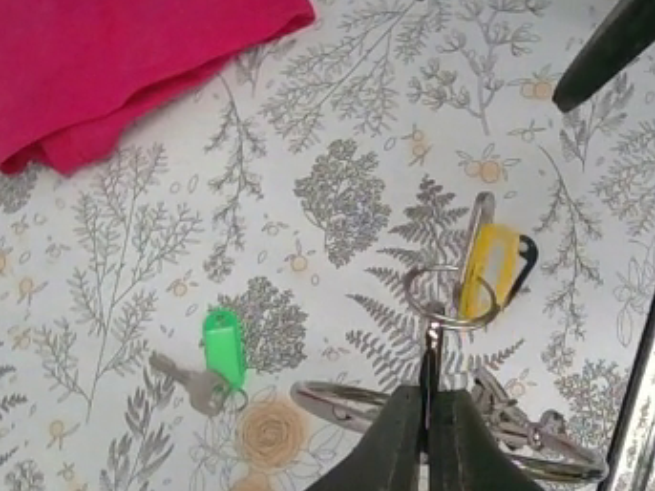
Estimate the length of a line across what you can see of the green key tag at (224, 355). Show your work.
Real size ~ 4.3 cm
Opposite edges: (219, 309), (228, 383)
Apparent size = sqrt((228 - 219)**2 + (383 - 309)**2) = 75 px
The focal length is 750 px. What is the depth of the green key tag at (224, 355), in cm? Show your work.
Depth = focal length * real size / apparent size = 750 * 4.3 / 75 = 43.0 cm
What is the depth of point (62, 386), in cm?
43.0
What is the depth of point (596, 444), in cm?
40.1
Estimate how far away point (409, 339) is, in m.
0.42
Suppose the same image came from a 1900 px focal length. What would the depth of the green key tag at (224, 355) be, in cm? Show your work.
Depth = focal length * real size / apparent size = 1900 * 4.3 / 75 = 108.9 cm
